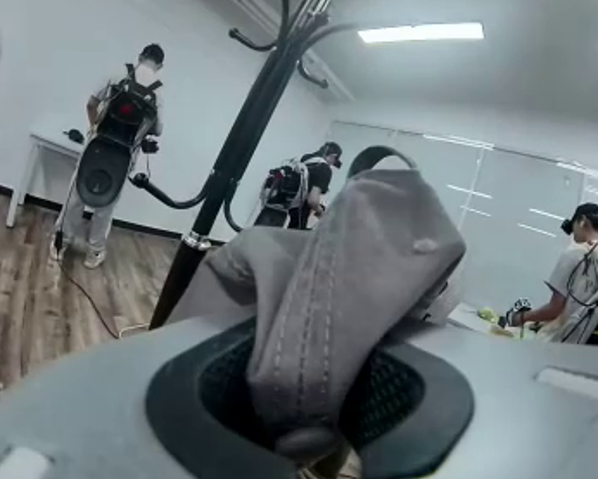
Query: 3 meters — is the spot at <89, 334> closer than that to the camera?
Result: Yep
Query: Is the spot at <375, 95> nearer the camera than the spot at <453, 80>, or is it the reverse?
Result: The spot at <453, 80>
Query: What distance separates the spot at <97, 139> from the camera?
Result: 1.34 meters
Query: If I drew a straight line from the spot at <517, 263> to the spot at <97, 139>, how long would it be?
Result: 3.68 meters
